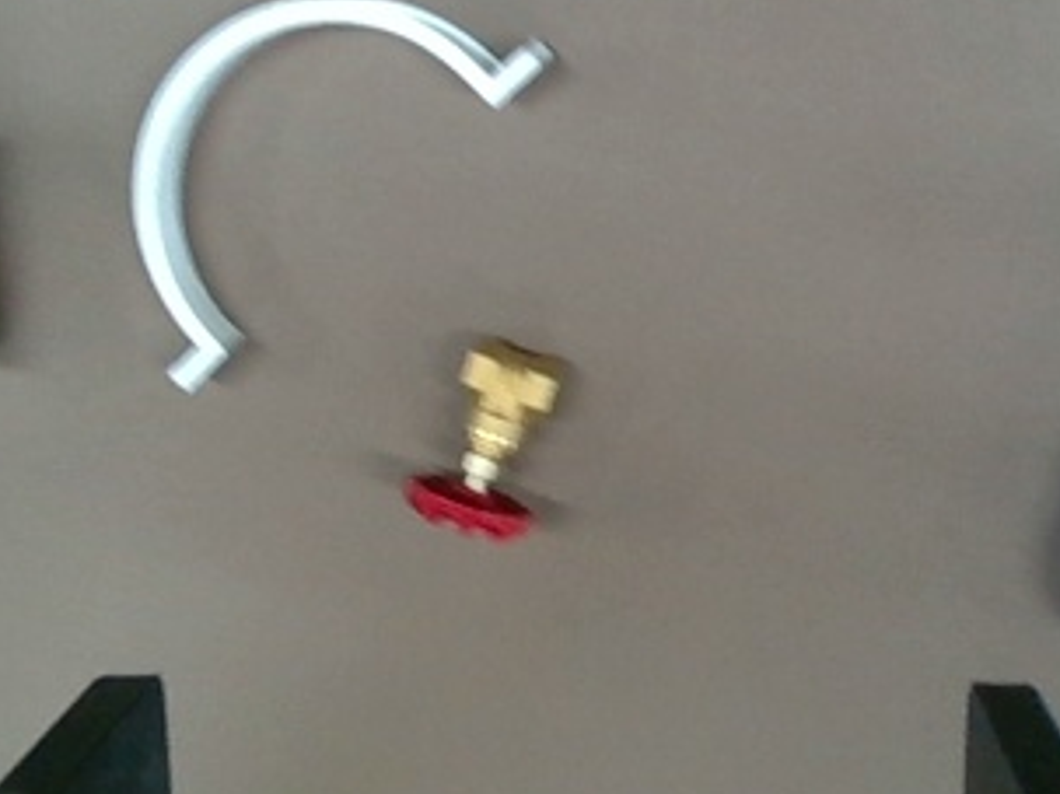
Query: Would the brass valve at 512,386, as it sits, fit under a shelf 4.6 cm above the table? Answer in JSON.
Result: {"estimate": true}
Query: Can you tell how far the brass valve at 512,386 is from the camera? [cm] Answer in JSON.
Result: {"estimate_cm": 53.1}
